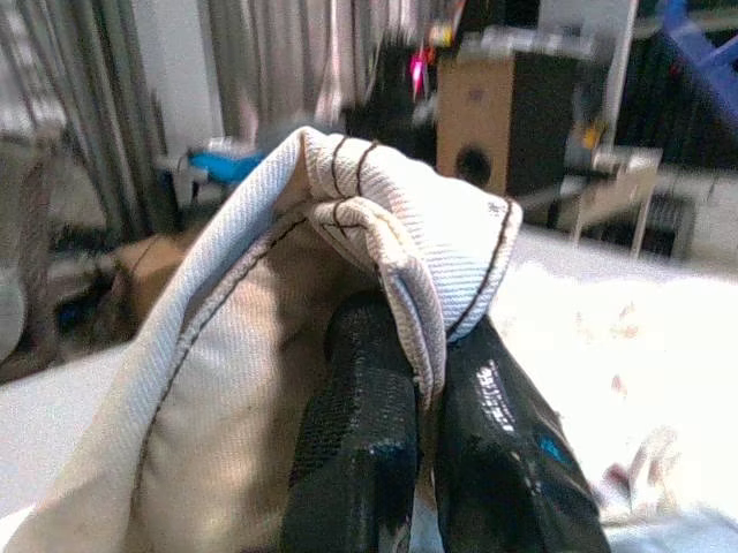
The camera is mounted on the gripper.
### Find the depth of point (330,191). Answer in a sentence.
The distance between the lens and point (330,191) is 8.5 centimeters.

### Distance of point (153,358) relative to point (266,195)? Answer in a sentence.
As the crow flies, point (266,195) to point (153,358) is 3.7 centimeters.

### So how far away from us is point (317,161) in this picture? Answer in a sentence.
The camera sees point (317,161) at a depth of 8.5 centimeters.

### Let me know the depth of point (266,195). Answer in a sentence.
Judging by eye, point (266,195) is 8.8 centimeters from the camera.

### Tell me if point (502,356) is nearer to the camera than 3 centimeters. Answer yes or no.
No.

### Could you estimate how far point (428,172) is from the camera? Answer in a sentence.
The estimated depth of point (428,172) from the camera is 8.1 centimeters.

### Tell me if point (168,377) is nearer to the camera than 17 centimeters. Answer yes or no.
Yes.

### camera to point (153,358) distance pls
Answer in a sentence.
Judging by eye, point (153,358) is 8.6 centimeters from the camera.

